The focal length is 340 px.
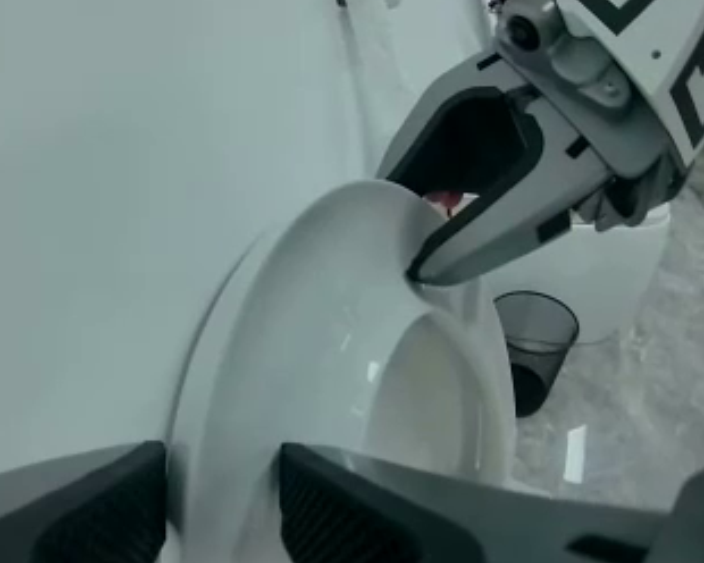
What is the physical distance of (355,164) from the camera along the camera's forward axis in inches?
27.25

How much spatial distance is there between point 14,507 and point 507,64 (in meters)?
0.246

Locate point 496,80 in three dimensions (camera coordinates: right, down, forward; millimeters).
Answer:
(79, -100, 169)

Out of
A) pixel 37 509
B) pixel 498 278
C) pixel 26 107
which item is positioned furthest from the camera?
pixel 498 278

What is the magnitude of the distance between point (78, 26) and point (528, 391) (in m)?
1.163

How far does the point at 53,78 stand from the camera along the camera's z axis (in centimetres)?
16.2

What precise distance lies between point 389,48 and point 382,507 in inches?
32.08

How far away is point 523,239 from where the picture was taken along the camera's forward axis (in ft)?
0.560

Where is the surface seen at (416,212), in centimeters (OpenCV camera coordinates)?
(3.6, -3.7, 19.2)

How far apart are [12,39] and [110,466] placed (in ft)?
0.945

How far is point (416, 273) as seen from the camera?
18.1 cm

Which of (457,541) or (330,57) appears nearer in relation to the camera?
(457,541)

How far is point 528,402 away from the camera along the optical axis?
3.152 ft

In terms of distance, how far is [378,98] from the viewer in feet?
2.394

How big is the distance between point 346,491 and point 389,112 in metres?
0.793

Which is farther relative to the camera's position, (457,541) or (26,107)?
(26,107)

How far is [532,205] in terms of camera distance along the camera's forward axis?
14.9cm

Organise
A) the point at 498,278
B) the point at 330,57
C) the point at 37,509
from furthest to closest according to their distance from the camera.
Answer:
the point at 498,278
the point at 330,57
the point at 37,509

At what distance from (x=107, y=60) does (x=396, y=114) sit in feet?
2.081

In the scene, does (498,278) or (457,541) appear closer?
(457,541)

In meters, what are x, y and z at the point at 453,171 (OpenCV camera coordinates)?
(0.062, -0.064, 0.209)

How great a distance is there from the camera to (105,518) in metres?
0.047

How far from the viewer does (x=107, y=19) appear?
20.0 cm
